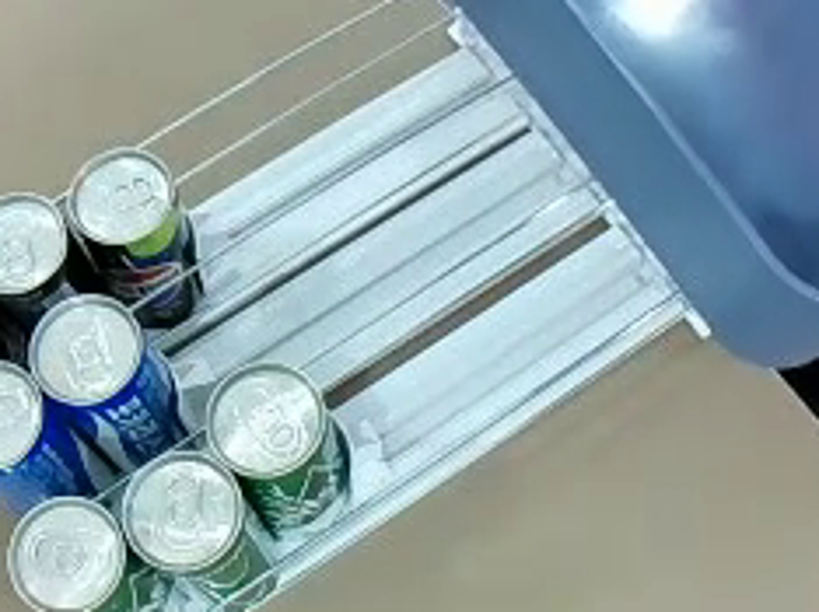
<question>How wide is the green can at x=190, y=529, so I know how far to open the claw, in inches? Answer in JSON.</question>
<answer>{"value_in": 1.9}</answer>
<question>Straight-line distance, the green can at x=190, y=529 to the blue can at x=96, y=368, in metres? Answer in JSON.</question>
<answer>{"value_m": 0.085}</answer>
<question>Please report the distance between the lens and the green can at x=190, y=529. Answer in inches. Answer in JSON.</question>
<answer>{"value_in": 20.3}</answer>
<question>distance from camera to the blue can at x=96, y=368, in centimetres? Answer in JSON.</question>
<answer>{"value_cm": 54.0}</answer>
